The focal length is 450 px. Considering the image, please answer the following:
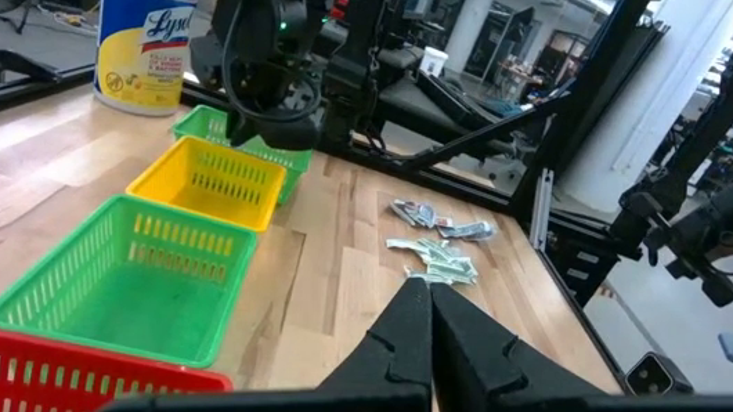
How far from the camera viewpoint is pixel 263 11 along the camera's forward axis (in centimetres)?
42.4

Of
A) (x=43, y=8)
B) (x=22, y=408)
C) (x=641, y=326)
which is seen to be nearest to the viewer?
(x=22, y=408)

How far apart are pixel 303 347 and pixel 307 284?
3.66 inches

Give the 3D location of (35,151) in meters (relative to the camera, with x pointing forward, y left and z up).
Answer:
(0.522, 0.370, 0.061)

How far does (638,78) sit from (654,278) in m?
1.64

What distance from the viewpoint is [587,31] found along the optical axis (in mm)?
3903

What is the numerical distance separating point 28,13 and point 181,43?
3.94m

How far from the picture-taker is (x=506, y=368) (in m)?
0.06

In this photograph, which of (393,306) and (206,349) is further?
(206,349)

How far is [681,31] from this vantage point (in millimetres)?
3392

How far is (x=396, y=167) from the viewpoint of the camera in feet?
2.76

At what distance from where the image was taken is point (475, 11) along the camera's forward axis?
151.76 inches

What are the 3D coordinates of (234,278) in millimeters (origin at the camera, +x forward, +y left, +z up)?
(365, 106, -59)

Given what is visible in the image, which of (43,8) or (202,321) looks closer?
(202,321)

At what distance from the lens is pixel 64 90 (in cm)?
67.5

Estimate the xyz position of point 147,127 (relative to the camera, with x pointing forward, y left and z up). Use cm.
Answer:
(66.7, 31.6, 11.2)

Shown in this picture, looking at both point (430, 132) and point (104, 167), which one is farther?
point (430, 132)

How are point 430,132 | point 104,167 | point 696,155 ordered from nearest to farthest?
point 104,167 → point 696,155 → point 430,132

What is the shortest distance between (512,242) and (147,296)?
58.0cm

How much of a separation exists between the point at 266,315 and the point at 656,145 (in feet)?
13.62

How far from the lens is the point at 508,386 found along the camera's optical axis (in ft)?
0.19

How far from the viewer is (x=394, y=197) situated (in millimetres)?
773

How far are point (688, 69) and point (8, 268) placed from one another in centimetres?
429.4
